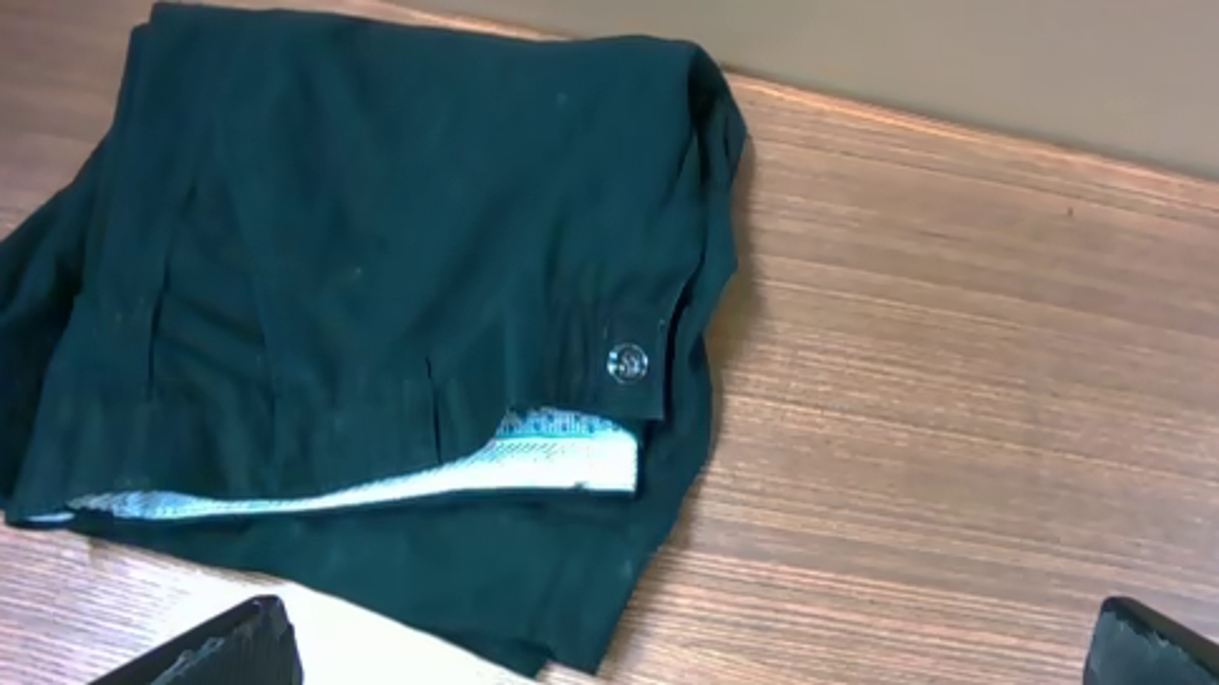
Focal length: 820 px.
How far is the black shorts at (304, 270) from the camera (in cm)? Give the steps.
True size ~ 29.3 cm
Opposite edges: (54, 197), (712, 390)
Apparent size = sqrt((712 - 54)**2 + (390 - 197)**2) = 686 px
Depth = focal length * true size / apparent size = 820 * 29.3 / 686 = 35.0 cm
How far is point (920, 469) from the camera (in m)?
0.339
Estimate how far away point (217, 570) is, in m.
0.303
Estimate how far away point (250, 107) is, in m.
0.357
